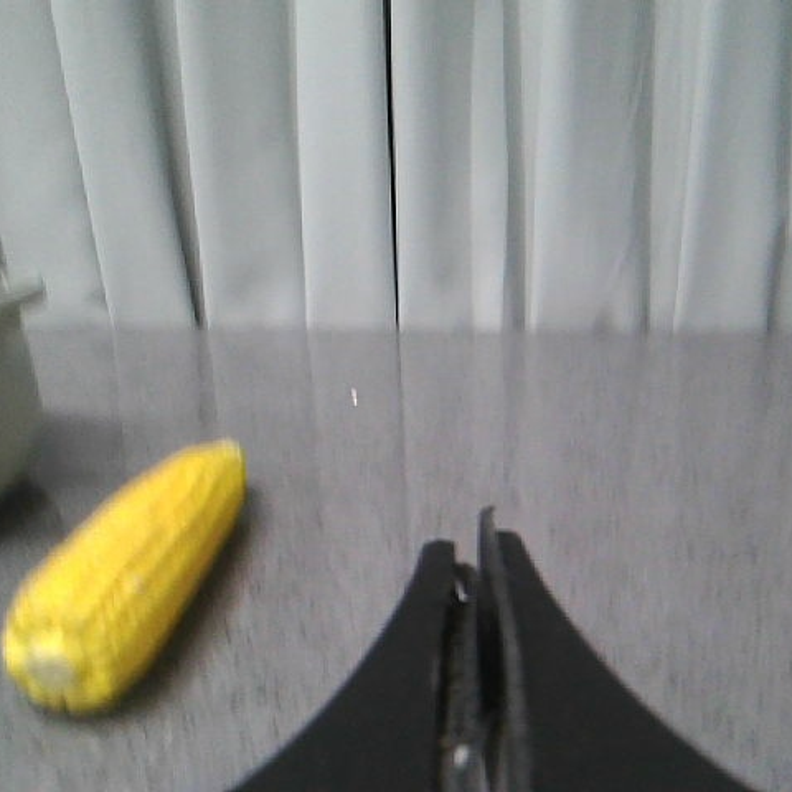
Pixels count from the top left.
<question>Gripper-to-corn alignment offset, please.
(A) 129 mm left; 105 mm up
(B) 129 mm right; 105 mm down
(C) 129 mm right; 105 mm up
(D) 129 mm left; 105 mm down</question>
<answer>D</answer>
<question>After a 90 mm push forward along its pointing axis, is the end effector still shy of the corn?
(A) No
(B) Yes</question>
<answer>B</answer>
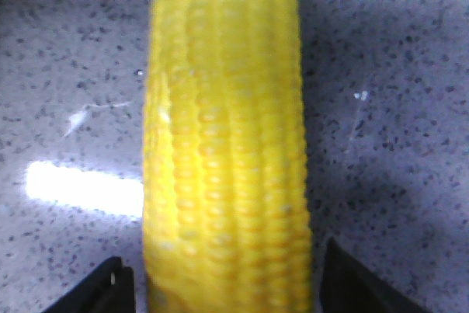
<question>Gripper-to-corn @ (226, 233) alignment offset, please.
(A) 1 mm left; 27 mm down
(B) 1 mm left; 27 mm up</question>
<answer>B</answer>
